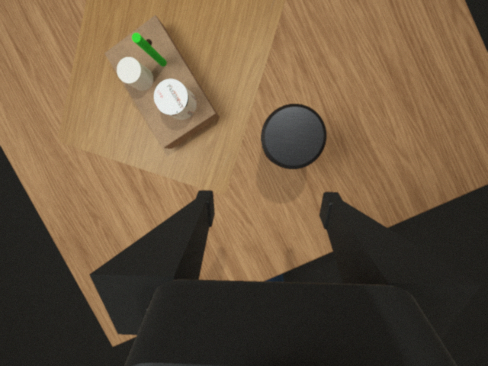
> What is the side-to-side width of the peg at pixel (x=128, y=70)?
32 mm.
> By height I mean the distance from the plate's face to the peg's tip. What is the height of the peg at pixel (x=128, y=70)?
34 mm.
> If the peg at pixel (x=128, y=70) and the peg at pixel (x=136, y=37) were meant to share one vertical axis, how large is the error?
37 mm.
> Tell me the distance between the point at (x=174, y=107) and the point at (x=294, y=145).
160 mm.
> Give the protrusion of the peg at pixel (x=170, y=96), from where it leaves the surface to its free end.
39 mm.
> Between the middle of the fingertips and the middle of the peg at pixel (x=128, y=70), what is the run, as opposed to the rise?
226 mm.
